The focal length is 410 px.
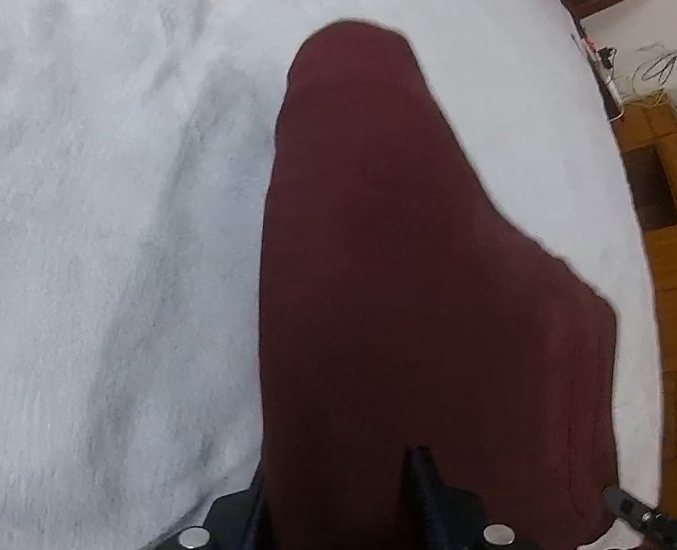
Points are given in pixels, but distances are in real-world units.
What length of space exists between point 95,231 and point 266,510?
0.10 meters

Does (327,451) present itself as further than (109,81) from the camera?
No

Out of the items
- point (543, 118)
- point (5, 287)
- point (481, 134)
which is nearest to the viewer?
point (5, 287)

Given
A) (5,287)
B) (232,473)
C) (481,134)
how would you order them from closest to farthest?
(5,287), (232,473), (481,134)

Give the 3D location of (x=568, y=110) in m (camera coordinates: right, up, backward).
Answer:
(0.354, 0.279, -0.539)

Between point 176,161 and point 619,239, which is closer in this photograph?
point 176,161

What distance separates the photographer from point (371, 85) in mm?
144

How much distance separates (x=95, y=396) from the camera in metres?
0.10

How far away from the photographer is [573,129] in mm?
517

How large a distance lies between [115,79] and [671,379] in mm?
1792

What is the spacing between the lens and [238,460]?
0.12 meters

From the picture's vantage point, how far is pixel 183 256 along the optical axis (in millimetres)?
131

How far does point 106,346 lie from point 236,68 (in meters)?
0.13

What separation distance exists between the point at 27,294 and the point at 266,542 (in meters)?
0.10

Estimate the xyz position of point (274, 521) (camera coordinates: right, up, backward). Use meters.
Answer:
(-0.016, -0.060, -0.086)

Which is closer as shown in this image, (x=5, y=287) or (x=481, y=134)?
(x=5, y=287)

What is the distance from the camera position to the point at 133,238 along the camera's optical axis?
0.12 m

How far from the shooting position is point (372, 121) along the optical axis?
0.14 m

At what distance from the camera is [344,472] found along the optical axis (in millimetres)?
96

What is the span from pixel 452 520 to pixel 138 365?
98 mm

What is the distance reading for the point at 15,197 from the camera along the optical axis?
9.9 cm

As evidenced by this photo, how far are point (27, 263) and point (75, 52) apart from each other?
91 mm

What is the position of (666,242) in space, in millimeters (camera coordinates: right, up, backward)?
(1390, 223, -1341)
